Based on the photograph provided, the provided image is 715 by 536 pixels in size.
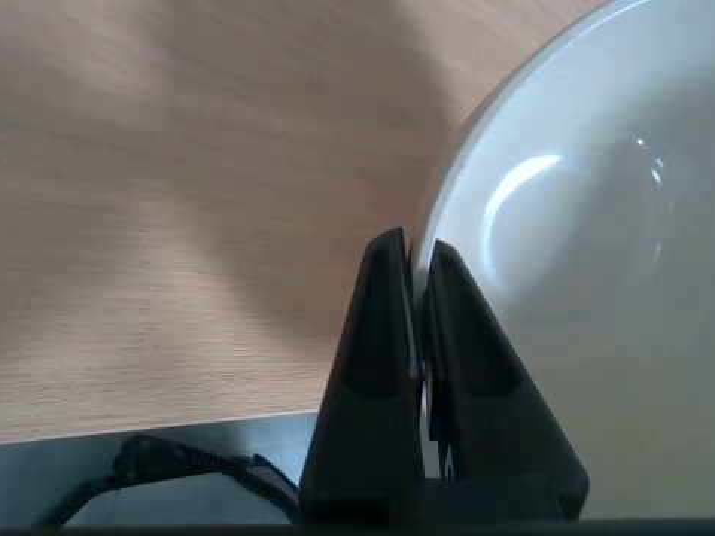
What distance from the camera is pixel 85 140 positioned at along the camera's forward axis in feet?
0.40

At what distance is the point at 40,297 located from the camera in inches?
4.35

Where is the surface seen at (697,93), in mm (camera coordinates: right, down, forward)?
(98, -50, 136)

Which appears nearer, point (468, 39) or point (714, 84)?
point (714, 84)

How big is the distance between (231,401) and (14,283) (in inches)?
2.29

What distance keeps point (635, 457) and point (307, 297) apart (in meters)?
0.11

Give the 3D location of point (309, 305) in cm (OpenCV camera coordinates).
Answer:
(-1.5, 1.2, 15.3)

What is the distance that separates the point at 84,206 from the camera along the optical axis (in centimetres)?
11.9

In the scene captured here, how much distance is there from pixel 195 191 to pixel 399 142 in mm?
85

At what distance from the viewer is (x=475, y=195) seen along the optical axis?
145mm

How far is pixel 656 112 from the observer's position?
14.2 cm

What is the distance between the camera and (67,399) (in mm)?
111

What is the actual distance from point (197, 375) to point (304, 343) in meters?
0.03

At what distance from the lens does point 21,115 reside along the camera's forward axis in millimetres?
114

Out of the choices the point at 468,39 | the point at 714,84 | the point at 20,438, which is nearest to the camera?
the point at 20,438

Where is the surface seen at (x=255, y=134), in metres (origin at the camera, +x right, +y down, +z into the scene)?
(-0.031, -0.041, 0.150)

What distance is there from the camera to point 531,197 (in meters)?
0.15

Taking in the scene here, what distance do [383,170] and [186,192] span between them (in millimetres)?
74

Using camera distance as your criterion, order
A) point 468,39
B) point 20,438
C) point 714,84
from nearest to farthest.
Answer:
point 20,438 → point 714,84 → point 468,39

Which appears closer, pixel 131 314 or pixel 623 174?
pixel 131 314

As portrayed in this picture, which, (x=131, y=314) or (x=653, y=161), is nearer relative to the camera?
(x=131, y=314)

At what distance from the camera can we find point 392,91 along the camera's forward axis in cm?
19.0
